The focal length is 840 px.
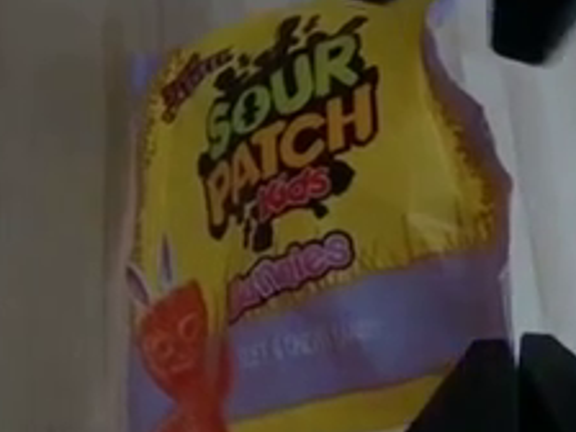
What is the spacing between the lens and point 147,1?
17.6 centimetres

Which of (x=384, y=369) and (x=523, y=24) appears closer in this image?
(x=384, y=369)

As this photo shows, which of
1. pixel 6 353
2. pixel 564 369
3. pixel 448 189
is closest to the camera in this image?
pixel 564 369

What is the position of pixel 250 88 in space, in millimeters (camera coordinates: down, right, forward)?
(-21, -6, 142)

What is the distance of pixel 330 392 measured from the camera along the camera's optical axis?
0.122m

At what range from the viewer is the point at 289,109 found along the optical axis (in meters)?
0.135

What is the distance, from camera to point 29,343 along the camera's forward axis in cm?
14.1

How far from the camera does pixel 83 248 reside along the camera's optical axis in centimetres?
15.2

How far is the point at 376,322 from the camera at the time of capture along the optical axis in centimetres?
11.9

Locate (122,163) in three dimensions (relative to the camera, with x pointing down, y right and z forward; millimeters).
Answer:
(-10, -30, 161)

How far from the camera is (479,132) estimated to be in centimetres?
11.6

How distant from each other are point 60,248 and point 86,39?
0.134ft

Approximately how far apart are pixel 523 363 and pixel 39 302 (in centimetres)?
8.4

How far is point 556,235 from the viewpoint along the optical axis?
0.856 ft

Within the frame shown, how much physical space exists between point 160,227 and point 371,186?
4.2cm

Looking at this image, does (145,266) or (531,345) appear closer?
(531,345)

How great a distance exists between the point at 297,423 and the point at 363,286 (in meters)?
0.023

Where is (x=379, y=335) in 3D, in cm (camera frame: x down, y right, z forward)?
(1.7, 1.3, 11.9)

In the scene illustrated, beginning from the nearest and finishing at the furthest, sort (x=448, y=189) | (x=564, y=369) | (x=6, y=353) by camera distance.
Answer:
(x=564, y=369)
(x=448, y=189)
(x=6, y=353)

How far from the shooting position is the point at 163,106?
156mm

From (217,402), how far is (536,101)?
18.3 centimetres

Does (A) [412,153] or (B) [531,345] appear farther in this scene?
(A) [412,153]
